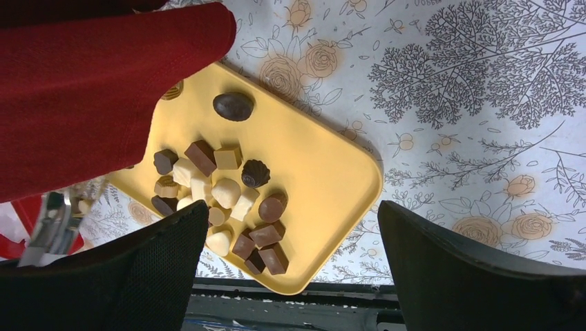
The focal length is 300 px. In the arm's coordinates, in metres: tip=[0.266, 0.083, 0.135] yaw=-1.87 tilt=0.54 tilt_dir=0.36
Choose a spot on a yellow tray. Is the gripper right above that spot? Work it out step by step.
Yellow tray: pixel (324, 170)
Where the gripper would land: (346, 127)
Offset right in the picture ≈ -0.018 m
Offset up in the picture ≈ -0.044 m
Picture right, in the arm's axes = (cos(yaw), sin(yaw)) = (cos(-1.87), sin(-1.87)) = (-0.295, -0.956)
Picture up, in the arm's axes = (-sin(yaw), cos(yaw)) = (0.956, -0.295)
Move = offset right × picture right + offset up × picture up = -0.018 × (-0.295, -0.956) + (-0.044) × (0.956, -0.295) = (-0.037, 0.030) m
Goal = tip + move = (0.266, 0.083) + (-0.037, 0.030) = (0.229, 0.113) m
Length of the move = √((-0.037)² + 0.030²) = 0.048 m
Lined up (within 0.02 m)? 0.048 ≥ 0.02, so no
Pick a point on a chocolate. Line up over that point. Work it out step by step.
Chocolate: pixel (255, 170)
Where the gripper would land: (346, 127)
Offset right in the picture ≈ -0.086 m
Offset up in the picture ≈ -0.051 m
Picture right, in the arm's axes = (cos(yaw), sin(yaw)) = (cos(-1.87), sin(-1.87)) = (-0.295, -0.956)
Picture up, in the arm's axes = (-sin(yaw), cos(yaw)) = (0.956, -0.295)
Move = offset right × picture right + offset up × picture up = -0.086 × (-0.295, -0.956) + (-0.051) × (0.956, -0.295) = (-0.023, 0.097) m
Goal = tip + move = (0.266, 0.083) + (-0.023, 0.097) = (0.243, 0.180) m
Length of the move = √((-0.023)² + 0.097²) = 0.100 m
Lined up before the move (within 0.02 m)? 0.100 ≥ 0.02, so no
